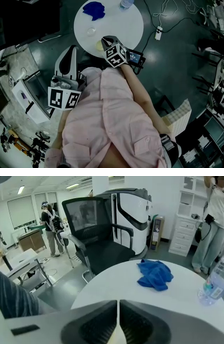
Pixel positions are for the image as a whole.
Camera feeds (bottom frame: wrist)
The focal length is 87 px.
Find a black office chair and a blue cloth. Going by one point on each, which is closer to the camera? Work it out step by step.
Black office chair: at (97, 234), depth ≈ 98.3 cm
Blue cloth: at (155, 274), depth ≈ 26.2 cm
Depths: 26.2 < 98.3
Closer to the camera: blue cloth
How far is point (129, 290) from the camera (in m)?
0.262
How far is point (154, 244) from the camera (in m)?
1.662
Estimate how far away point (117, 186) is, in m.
3.723
